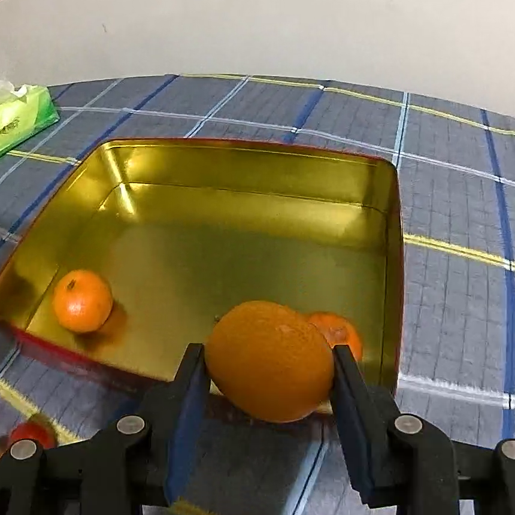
(1) Suppose the large orange citrus fruit near x=270, y=363 gets carried past the green tissue pack to its far side. Would it go left or right across the image?
Solution: left
(2) In a depth image where larger numbers mean farther from the camera, which would have the larger value, the large orange citrus fruit near x=270, y=363 or the green tissue pack?
Solution: the green tissue pack
(3) To close the gap between the green tissue pack and the large orange citrus fruit near x=270, y=363 by moving only the large orange citrus fruit near x=270, y=363, which way should the arm slide it in the image, right or left?
Solution: left
(4) Towing the large orange citrus fruit near x=270, y=363 and the green tissue pack away from the lens together, is the large orange citrus fruit near x=270, y=363 the trailing one?
Solution: yes
